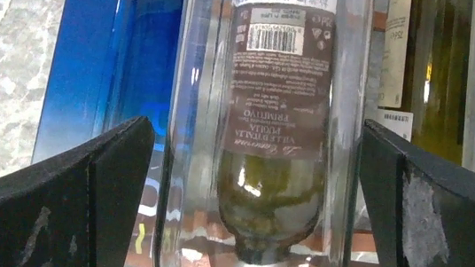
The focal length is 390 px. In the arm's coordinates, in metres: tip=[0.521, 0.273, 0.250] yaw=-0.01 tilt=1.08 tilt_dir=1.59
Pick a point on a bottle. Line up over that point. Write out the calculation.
Bottle: pixel (276, 140)
Where the gripper would land: (253, 127)
Error right in the image ~ 0.009 m
Error up in the image ~ -0.007 m
Image right, in the arm's axes = (cos(yaw), sin(yaw)) = (cos(-0.01), sin(-0.01)) = (1.000, -0.010)
Image up, in the arm's axes = (-sin(yaw), cos(yaw)) = (0.010, 1.000)
Move = error right * image right + error up * image up = 0.009 * (1.000, -0.010) + (-0.007) * (0.010, 1.000) = (0.009, -0.007) m
Target = tip + move = (0.521, 0.273) + (0.009, -0.007) = (0.530, 0.266) m
Length of the move = sqrt(0.009**2 + (-0.007)**2) = 0.011 m
Already lined up (within 0.02 m)? 0.011 < 0.02, so yes
